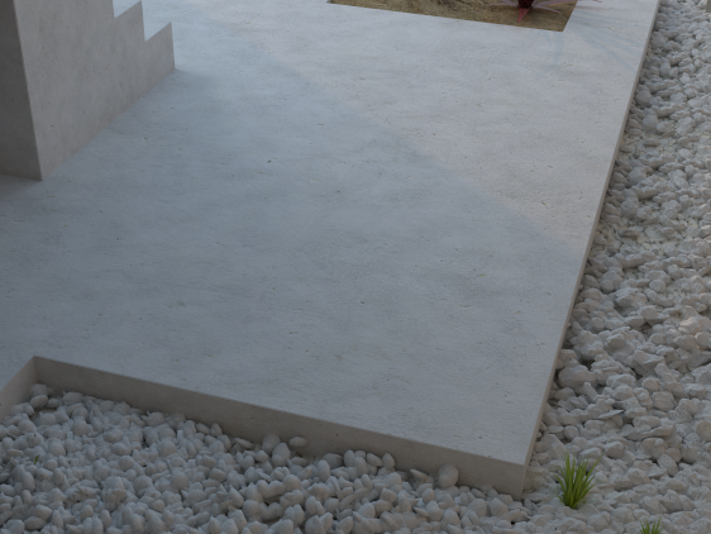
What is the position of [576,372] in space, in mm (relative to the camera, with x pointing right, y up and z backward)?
(539, -258, -2728)

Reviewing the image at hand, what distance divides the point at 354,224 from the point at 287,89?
987mm

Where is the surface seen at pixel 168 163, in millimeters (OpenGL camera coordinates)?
(-590, 326, -3532)

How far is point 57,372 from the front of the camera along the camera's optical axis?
2687mm

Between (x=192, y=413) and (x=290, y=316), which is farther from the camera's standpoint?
(x=290, y=316)

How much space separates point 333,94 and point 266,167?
1.99ft

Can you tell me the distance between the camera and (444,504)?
2366 mm

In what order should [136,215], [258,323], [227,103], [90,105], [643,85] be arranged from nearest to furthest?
[258,323] < [136,215] < [90,105] < [227,103] < [643,85]

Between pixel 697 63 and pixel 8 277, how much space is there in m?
2.89

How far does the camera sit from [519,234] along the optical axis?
3.19m

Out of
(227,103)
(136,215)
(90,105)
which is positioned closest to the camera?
(136,215)

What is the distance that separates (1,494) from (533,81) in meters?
2.54

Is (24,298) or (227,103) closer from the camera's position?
(24,298)

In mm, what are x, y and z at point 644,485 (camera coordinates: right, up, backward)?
(634, -479, -2446)

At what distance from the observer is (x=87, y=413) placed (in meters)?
2.63

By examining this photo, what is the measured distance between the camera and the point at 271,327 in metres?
2.80

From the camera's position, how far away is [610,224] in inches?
137

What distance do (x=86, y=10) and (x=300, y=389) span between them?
159 centimetres

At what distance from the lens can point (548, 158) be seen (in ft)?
11.8

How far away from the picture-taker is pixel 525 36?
4507mm

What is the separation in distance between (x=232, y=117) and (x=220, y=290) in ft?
3.51

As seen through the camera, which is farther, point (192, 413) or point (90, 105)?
point (90, 105)

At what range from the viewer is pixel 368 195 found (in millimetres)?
3376
